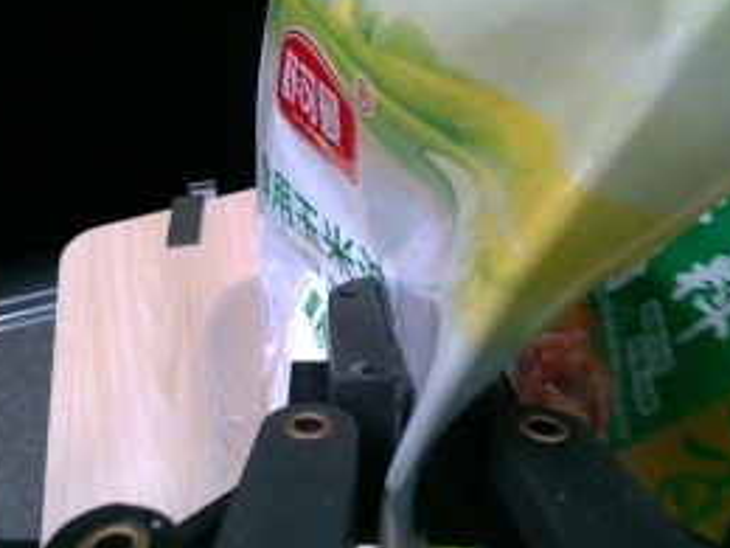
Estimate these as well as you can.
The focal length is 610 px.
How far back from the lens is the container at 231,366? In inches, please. 10
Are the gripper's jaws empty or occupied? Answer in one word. Occupied
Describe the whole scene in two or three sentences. A black gripper is holding a shiny white, green and yellow plastic package with a red logo and Chinese writing. To the right is a green package with white characters and a picture of reddish-brown food. Behind them, a light wood-grain board with rounded corners has a black clip at its far edge, and the background is dark.
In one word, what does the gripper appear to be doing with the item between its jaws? Grasping
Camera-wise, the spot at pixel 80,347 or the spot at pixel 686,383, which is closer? spot at pixel 686,383
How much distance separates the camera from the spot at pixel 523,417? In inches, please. 3
